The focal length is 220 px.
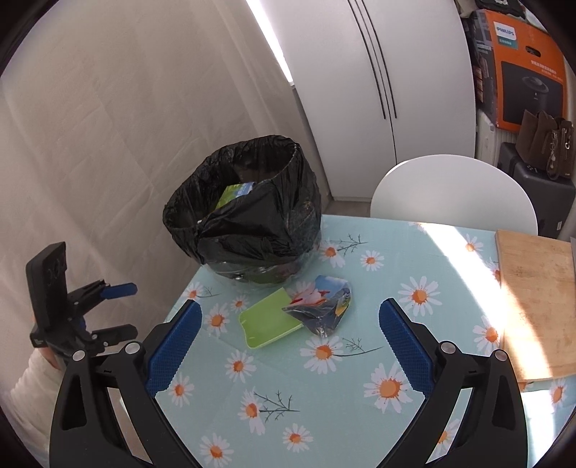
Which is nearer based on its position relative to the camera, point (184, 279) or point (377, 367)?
point (377, 367)

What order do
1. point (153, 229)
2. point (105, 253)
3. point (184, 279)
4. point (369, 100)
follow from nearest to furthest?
point (105, 253), point (153, 229), point (184, 279), point (369, 100)

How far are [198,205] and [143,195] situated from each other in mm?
278

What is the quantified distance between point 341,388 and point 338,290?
135 mm

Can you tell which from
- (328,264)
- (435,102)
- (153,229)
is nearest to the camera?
(328,264)

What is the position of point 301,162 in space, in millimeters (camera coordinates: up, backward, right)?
(104, -286, 19)

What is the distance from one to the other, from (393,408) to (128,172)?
2.448 ft

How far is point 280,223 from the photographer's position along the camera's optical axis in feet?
0.890

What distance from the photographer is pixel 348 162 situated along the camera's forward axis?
133.3cm

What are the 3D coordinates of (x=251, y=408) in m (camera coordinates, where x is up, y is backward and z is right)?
(-0.236, -0.241, -0.051)

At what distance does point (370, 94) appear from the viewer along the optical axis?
3.015ft

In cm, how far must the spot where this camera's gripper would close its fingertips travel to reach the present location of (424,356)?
8.4

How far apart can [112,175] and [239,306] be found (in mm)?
487

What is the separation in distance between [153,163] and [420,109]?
120.3 cm

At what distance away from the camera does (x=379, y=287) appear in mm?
305

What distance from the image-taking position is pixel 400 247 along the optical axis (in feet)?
1.102

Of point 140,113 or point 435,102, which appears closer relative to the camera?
point 140,113

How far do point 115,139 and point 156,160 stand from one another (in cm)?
14.9

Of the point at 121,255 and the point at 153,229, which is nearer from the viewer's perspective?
the point at 121,255

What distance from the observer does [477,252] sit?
262mm

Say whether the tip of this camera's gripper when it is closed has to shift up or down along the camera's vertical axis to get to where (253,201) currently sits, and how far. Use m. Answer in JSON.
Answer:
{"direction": "up", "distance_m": 0.078}

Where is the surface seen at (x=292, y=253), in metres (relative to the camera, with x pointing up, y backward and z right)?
(-0.020, -0.298, 0.007)

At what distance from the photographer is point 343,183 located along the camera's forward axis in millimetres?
1477

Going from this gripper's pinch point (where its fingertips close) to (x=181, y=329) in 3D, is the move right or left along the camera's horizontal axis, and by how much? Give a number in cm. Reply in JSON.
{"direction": "left", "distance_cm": 4.9}

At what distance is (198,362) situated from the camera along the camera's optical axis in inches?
12.50

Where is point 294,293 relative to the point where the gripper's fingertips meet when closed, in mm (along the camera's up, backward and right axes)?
(-53, -227, 10)

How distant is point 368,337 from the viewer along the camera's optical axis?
0.858ft
